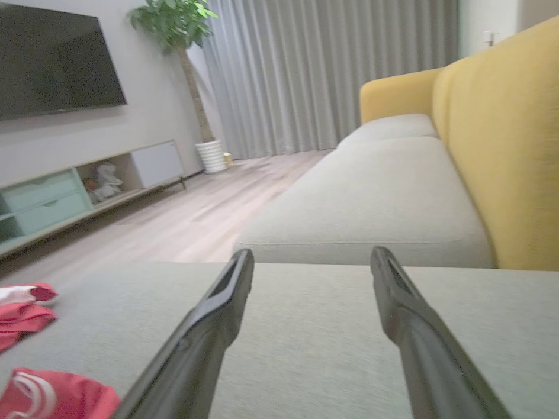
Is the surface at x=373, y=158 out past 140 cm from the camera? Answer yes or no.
No.
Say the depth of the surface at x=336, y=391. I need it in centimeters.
Close to 22.0 cm.
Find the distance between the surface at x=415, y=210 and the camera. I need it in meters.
The surface at x=415, y=210 sits about 0.587 m away.
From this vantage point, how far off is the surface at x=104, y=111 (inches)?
Depth: 110.3 in.
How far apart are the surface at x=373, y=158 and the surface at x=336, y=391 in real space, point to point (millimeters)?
Looks like 953 mm.
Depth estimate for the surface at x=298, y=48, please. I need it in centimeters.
Close to 360.4 cm.
